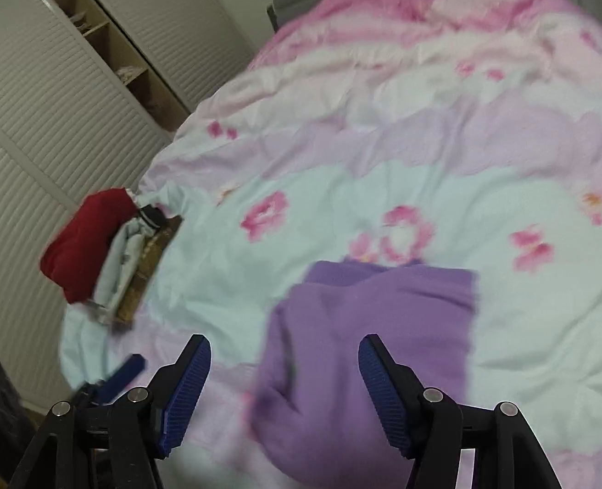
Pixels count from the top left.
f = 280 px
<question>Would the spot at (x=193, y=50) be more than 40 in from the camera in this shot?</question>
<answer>Yes.</answer>
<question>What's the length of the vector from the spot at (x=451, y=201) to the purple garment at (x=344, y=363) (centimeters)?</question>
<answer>19.8 cm.</answer>
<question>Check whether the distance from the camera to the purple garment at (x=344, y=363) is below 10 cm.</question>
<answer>No.</answer>
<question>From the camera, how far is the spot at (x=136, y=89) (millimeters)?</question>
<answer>1360 mm.</answer>
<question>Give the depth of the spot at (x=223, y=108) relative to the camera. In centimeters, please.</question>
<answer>67.0 cm.</answer>
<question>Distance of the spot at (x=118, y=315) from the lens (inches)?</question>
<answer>16.6 in.</answer>
